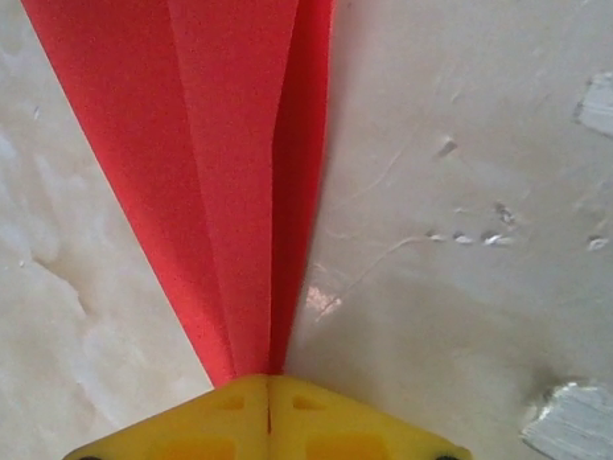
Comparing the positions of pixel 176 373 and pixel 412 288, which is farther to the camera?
pixel 176 373

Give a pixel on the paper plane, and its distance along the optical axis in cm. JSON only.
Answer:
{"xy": [225, 82], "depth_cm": 8.9}

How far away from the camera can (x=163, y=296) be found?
4.32 inches

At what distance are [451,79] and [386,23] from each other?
0.013 meters

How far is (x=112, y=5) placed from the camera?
0.101 m

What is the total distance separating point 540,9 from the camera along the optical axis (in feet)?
0.220

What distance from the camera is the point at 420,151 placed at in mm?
78

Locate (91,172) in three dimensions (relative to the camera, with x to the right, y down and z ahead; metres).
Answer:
(-0.050, -0.013, 0.116)

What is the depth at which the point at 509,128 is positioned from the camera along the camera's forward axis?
0.234 feet

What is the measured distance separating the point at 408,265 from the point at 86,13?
0.084 m

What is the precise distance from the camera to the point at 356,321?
0.087 m

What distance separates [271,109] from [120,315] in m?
0.063

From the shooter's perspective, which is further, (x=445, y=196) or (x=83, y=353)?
(x=83, y=353)

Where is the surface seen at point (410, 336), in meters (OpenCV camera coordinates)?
(0.016, 0.016, 0.083)

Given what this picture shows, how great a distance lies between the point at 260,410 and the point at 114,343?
2.29 inches

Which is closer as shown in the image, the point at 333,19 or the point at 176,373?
the point at 333,19

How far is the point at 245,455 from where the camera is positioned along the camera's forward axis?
0.066 metres

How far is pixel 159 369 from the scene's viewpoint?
0.114 metres
